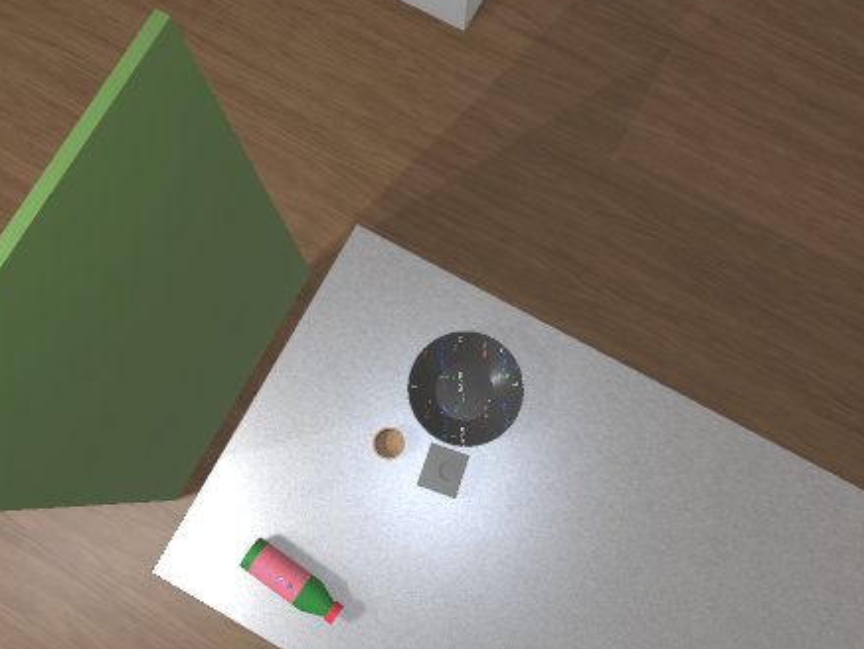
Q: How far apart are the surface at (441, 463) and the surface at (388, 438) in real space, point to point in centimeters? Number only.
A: 9
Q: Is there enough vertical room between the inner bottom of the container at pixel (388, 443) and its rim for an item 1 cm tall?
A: Yes
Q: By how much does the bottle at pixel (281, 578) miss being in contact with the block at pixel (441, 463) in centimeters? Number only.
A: 19
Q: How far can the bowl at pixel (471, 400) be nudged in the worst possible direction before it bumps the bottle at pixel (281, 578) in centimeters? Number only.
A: 26
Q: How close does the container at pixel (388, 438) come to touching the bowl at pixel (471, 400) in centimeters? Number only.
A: 4
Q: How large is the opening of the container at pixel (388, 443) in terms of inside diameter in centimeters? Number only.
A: 4
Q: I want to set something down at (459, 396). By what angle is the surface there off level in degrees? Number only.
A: 0
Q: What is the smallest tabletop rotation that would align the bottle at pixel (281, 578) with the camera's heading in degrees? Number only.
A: 57
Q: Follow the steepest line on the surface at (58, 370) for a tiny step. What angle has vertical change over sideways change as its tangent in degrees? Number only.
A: 90
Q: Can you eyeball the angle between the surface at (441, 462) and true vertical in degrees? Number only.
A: 84
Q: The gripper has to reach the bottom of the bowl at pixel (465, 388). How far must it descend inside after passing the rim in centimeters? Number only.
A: 4
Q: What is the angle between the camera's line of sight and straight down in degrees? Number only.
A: 11
